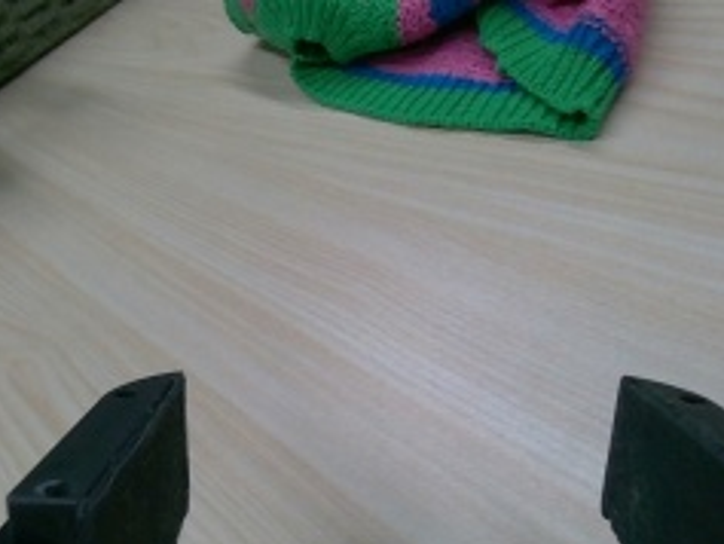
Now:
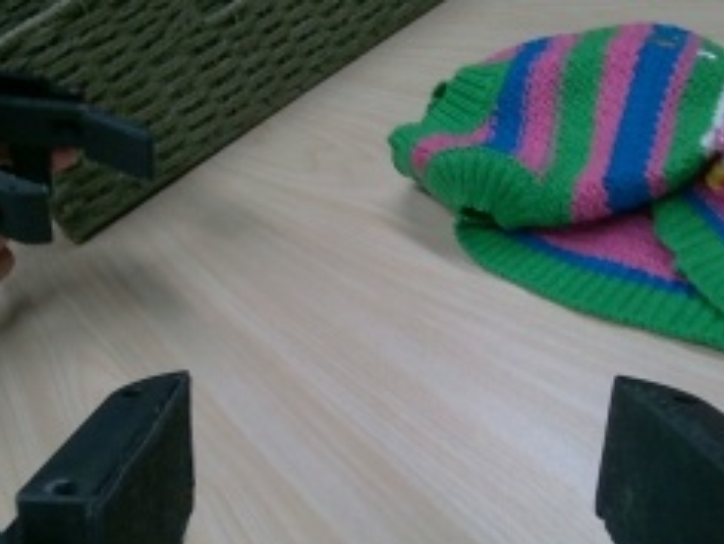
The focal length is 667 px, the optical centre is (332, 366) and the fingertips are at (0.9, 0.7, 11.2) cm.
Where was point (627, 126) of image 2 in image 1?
out of view
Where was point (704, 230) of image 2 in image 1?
[523, 30]
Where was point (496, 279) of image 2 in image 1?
[332, 111]
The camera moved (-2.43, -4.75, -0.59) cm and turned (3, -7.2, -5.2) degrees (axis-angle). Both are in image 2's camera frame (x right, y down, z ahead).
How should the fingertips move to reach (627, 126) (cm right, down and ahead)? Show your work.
Match in image 1: out of view, so can't triangulate
Depth: about 24.3 cm
Right of the camera: about 10.9 cm
Down from the camera: about -8.8 cm
From the fingertips = (right, down, depth) - fingertips = (10.9, -8.8, 24.3) - (0.9, 0.7, 11.2) = (10.0, -9.5, 13.1) cm
Between the fingers? no
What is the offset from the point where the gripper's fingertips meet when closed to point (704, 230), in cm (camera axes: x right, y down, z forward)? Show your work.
Match in image 1: (523, 30)
Lens distortion: small
Without the rotation = (523, 30) rotated by (-3, 7.2, 5.2) degrees = (641, 81)
Disparity in y = 81 - 230 = -149 px
Pixels from centre = 81 - 366 = -285 px
Depth = (focal length * move down - pixels from centre * move ahead) / disparity = (667 * (-4.75) - (-285) * (-0.59)) / (-149) = (-3168.25 - 168.15) / (-149) = -3336.4 / (-149) = 22.4 cm
Right of the camera = (x - centre x) * depth / focal length = (704 - 332) * 22.4 / 667 = 12.5 cm
Down from the camera = (y - centre y) * depth / focal length = (230 - 366) * 22.4 / 667 = -4.6 cm
From the fingertips = (right, down, depth) - fingertips = (12.5, -4.6, 22.4) - (0.9, 0.7, 11.2) = (11.6, -5.3, 11.2) cm
Between the fingers? no
